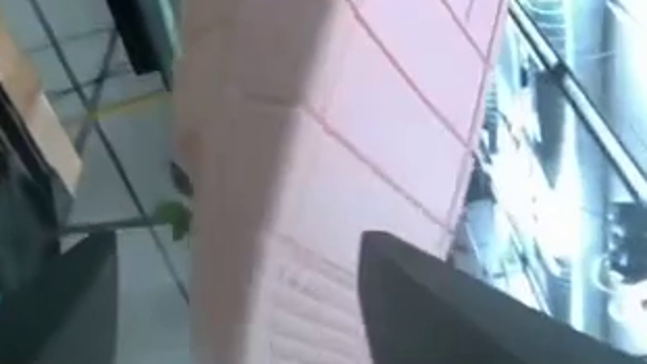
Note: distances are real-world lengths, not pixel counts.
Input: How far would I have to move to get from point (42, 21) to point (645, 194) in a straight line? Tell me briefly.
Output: 3094 millimetres or so.
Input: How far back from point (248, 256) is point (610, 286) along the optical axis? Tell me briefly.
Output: Looks like 4078 millimetres.
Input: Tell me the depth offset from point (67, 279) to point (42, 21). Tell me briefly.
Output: Looks like 2075 millimetres.
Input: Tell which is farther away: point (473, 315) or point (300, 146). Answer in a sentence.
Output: Point (300, 146) is farther.
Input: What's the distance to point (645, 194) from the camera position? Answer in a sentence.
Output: Its depth is about 3804 millimetres.
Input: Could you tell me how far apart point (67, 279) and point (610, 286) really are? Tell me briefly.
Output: Around 4471 millimetres, point to point.
